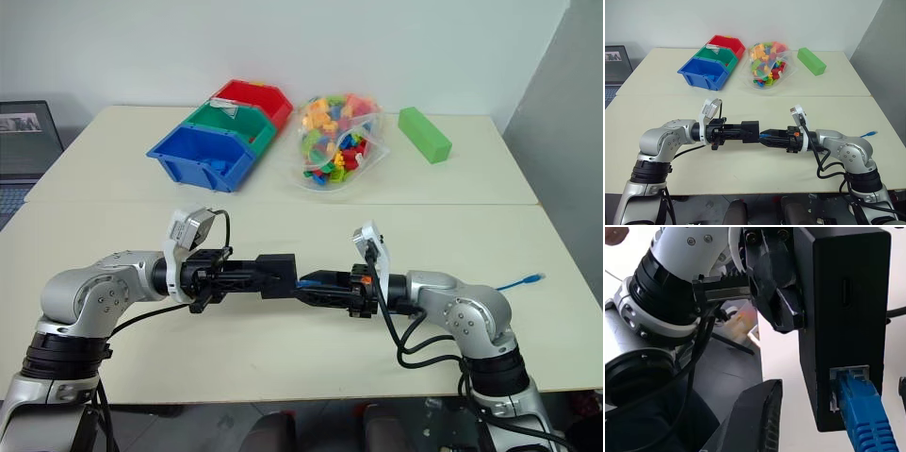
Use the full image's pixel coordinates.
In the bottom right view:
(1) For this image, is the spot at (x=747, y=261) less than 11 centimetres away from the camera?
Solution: No.
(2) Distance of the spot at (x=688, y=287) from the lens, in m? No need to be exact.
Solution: 0.27 metres.
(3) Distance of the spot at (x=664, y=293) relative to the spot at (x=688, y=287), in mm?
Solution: 18 millimetres.
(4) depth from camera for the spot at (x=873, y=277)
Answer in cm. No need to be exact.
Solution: 10 centimetres.
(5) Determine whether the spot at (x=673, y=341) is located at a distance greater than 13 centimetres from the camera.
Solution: Yes.
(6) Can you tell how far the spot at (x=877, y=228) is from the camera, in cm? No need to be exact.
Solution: 10 centimetres.
